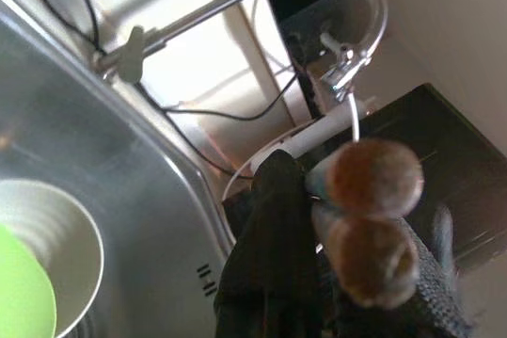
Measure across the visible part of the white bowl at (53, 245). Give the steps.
Real size ≈ 14.9 cm
Opposite edges: (15, 178), (89, 307)
Size in the image = √((89 - 15)² + (307 - 178)²) = 149 px
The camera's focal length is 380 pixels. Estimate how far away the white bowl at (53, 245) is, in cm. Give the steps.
Depth = focal length × real size / size in the image = 380 × 14.9 / 149 = 38.0 cm
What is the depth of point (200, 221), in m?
0.588
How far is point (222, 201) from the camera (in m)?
0.682
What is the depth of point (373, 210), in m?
0.063
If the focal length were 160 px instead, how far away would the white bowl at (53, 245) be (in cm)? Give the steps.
Depth = focal length × real size / size in the image = 160 × 14.9 / 149 = 16.0 cm
